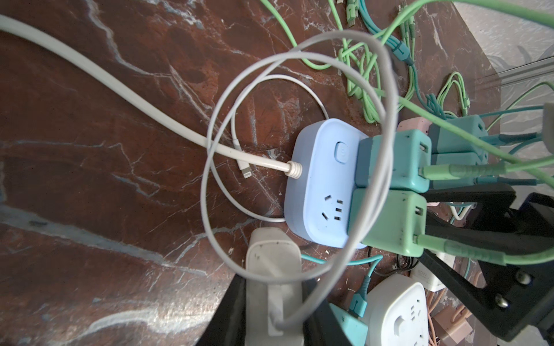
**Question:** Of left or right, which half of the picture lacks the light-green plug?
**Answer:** Left

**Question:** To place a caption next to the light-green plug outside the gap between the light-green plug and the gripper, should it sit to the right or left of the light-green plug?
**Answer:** Right

